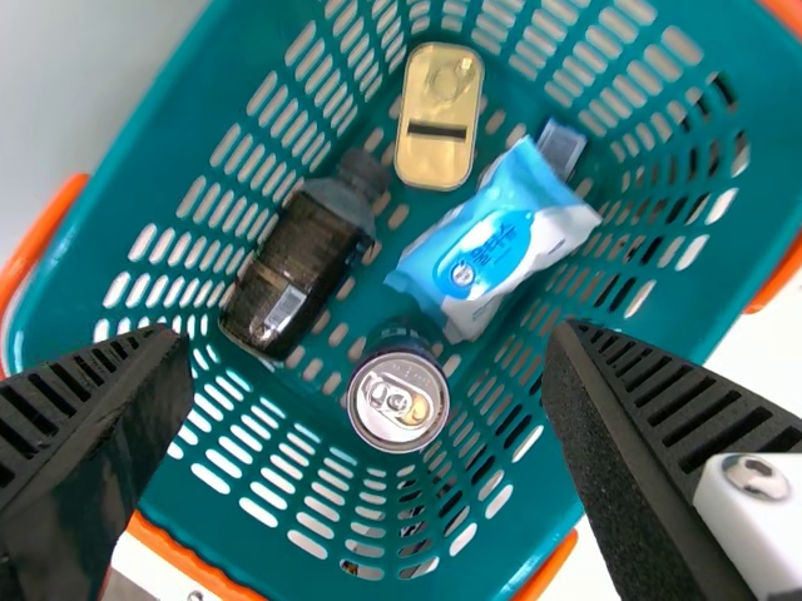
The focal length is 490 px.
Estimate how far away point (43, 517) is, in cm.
6.5
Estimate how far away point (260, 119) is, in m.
0.27
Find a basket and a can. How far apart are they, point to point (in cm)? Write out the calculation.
Basket: pixel (683, 88), depth ≈ 28.2 cm
Can: pixel (396, 397), depth ≈ 25.6 cm
Gap across the image ≈ 24.1 cm
Depth gap = 28.2 − 25.6 = 2.6 cm
Straight-line distance = √(gap across the image² + depth gap²) = √(24.1² + 2.6²) = 24.2 cm
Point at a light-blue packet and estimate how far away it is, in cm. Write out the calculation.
Location: (524, 219)
Edges: (421, 307), (562, 181)
Span in the image = √((562 − 421)² + (307 − 181)²) = 189 px
Physical span ≈ 14.0 cm
Depth = focal length × physical span / span in the image = 490 × 14.0 / 189 = 36.3 cm
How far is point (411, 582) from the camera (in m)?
0.27
